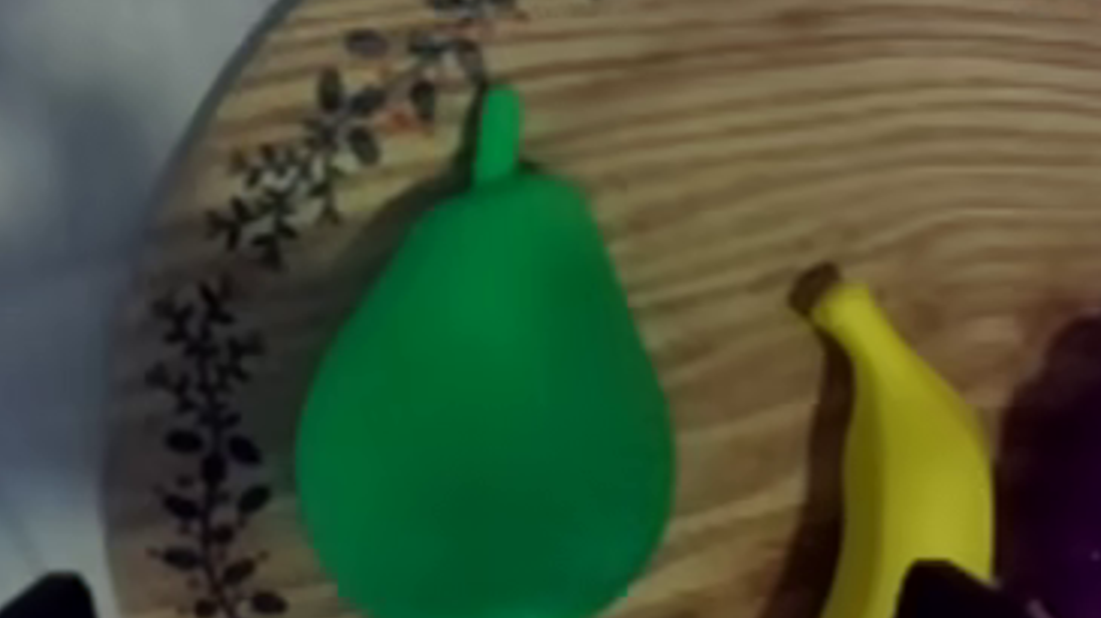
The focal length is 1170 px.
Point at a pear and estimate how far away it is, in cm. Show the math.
Location: (487, 420)
Edge pixels: (359, 305), (672, 498)
Span in pixels = √((672 − 359)² + (498 − 305)²) = 368 px
True span ≈ 6.6 cm
Depth = focal length × true span / span in pixels = 1170 × 6.6 / 368 = 21.0 cm
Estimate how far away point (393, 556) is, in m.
0.207
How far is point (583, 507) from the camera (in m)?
0.203
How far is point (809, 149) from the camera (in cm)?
23.4
